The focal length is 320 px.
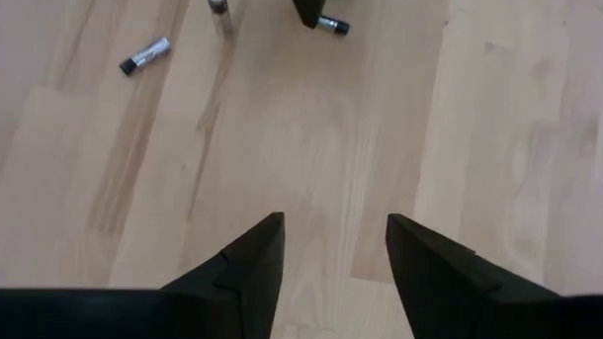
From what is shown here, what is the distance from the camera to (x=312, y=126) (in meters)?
0.280

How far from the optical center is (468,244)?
0.951 ft

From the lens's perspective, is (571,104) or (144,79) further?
(571,104)

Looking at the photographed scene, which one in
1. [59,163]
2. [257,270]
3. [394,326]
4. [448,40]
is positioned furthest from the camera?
[448,40]

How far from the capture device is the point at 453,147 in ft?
0.975

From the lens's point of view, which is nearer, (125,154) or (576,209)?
(125,154)

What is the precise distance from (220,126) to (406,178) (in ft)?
0.557

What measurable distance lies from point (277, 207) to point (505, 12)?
30.5 centimetres

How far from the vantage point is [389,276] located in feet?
0.906

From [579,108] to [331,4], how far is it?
27.8 centimetres

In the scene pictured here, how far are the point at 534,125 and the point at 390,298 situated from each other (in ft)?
0.737

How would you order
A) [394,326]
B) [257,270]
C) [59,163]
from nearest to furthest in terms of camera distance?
1. [257,270]
2. [59,163]
3. [394,326]

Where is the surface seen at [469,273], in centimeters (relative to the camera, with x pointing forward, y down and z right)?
(6.4, 2.1, 3.4)

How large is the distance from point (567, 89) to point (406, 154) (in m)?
0.197

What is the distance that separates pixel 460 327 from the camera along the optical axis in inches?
2.54

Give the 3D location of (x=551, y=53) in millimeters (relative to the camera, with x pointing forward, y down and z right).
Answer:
(324, -121, 260)

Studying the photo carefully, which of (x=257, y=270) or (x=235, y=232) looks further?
(x=235, y=232)

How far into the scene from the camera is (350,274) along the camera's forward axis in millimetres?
272

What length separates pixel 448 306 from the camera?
0.224ft

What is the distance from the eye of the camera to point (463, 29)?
12.28 inches

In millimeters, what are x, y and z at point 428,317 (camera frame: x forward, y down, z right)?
(78, 37, 31)

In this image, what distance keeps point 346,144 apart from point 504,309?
0.772 feet

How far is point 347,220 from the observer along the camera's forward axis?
0.906 ft
